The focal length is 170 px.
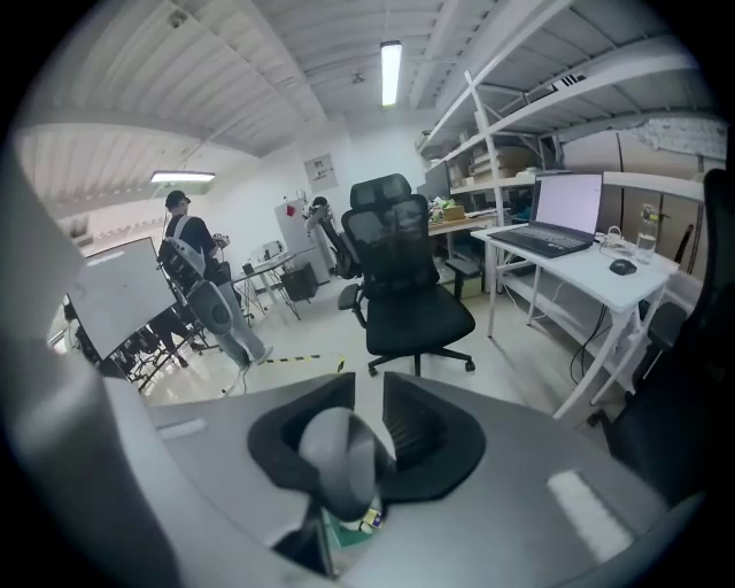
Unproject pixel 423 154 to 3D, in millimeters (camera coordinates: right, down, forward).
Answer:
(903, -2333, 2479)

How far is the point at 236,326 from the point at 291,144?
3.277 meters

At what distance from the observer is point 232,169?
2.651m

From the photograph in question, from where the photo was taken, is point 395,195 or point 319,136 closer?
point 395,195

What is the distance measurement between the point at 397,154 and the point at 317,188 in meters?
1.544

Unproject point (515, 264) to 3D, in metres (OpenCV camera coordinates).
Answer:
(0.893, -0.155, 0.888)

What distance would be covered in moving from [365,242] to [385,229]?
0.465ft

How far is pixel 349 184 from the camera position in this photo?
9.001 ft

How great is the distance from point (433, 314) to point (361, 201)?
0.742m

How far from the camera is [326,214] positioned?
1.666 metres

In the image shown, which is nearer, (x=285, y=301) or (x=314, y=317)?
(x=314, y=317)

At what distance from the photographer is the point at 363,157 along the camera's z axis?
2.583 metres

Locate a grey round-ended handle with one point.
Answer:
[333, 459]

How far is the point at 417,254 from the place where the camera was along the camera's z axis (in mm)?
1022

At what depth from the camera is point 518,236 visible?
1.915ft

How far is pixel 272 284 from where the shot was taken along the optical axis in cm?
341.7

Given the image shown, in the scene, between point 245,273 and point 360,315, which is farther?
point 245,273

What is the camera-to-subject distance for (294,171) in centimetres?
267.6
